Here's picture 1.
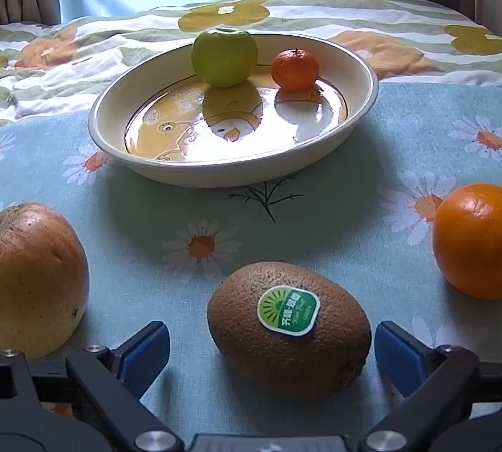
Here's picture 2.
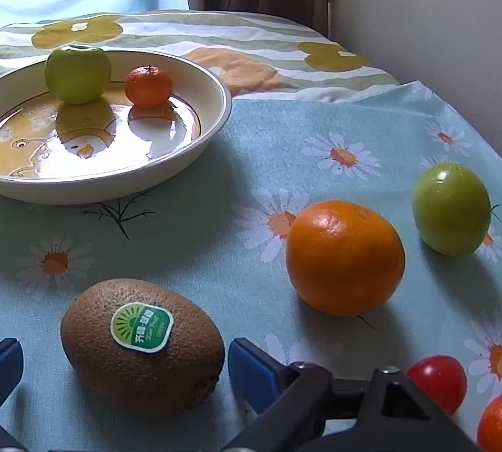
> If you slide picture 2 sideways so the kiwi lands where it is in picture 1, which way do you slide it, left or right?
right
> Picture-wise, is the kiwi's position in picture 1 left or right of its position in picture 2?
right
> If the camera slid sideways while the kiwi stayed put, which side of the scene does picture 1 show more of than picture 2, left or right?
left
